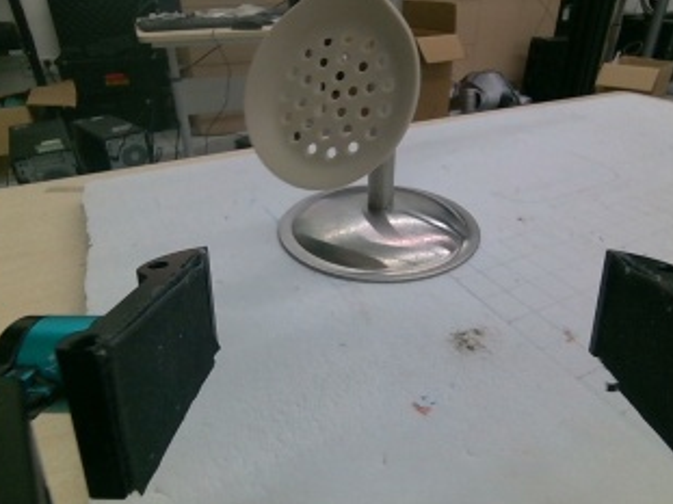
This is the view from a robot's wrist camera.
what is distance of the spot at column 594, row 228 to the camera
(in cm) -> 34.8 cm
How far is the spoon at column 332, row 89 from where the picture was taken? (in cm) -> 29.1 cm
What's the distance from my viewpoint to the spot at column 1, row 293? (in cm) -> 31.7 cm
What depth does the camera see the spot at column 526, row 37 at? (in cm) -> 309.9 cm
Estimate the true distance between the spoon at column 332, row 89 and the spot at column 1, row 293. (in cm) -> 25.4 cm
